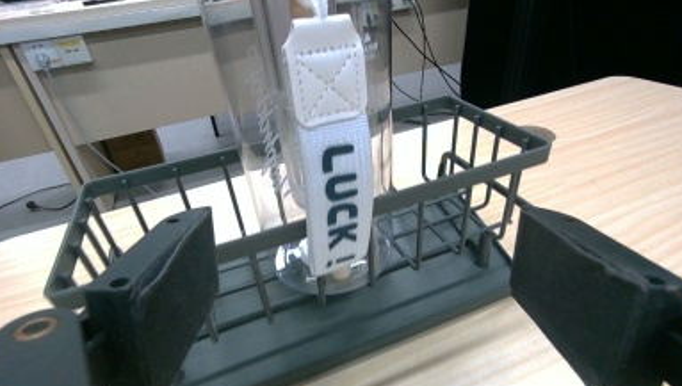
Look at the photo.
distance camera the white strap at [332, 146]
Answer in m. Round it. Approx. 0.13 m
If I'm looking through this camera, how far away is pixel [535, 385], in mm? Approx. 199 mm
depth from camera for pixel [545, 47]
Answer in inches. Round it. Approx. 52 in
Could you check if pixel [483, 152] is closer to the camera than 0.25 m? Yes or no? No
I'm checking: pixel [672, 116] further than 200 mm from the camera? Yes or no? Yes
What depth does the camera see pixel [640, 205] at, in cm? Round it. Approx. 32 cm
